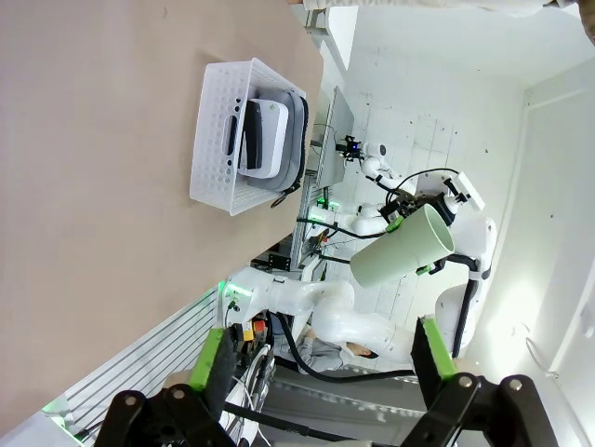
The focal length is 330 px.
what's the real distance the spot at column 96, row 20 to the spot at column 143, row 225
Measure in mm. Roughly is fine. 245 millimeters
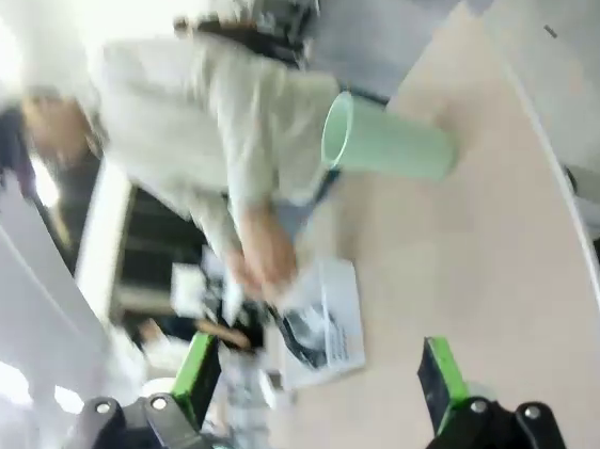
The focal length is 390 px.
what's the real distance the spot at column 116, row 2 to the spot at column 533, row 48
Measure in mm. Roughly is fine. 3721 millimeters
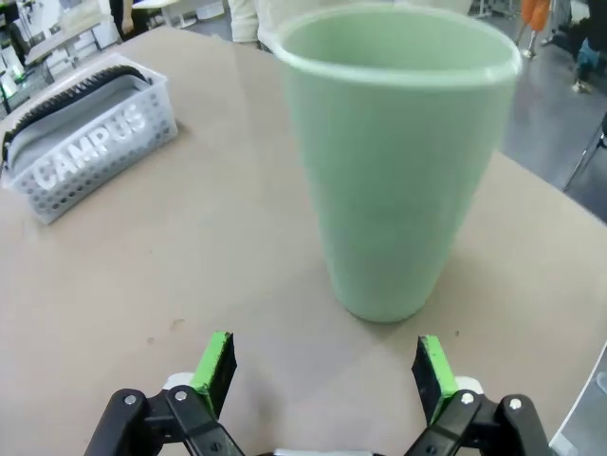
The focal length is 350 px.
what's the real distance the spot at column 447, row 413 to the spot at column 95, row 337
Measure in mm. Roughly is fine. 226 millimeters
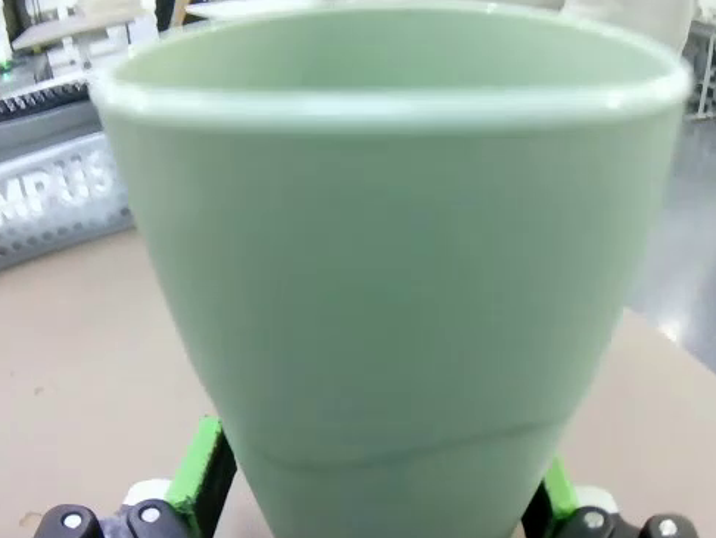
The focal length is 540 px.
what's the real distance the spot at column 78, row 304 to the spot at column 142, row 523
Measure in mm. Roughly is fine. 232 millimeters
